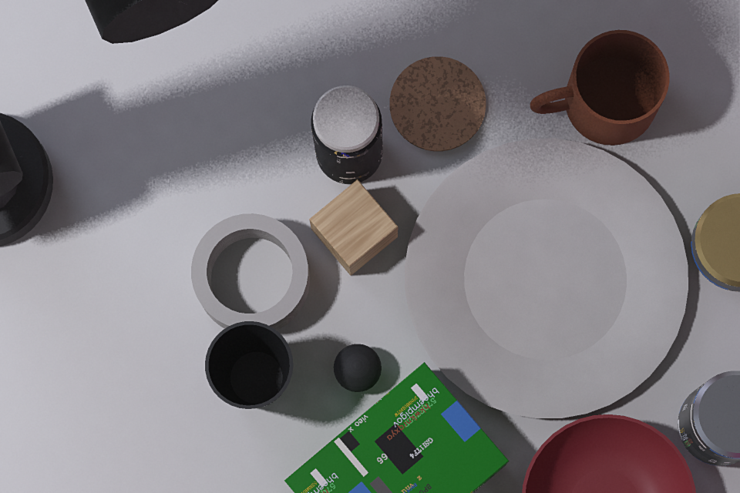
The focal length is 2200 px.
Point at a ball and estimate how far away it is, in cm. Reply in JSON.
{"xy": [357, 367], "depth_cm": 193.5}
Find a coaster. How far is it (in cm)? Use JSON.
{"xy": [437, 103], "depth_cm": 201.3}
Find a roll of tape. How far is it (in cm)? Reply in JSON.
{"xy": [235, 233], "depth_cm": 196.2}
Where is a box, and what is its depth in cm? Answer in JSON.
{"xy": [405, 447], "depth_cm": 190.2}
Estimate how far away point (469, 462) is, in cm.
189.9
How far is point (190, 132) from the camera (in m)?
2.015
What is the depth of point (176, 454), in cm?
196.7
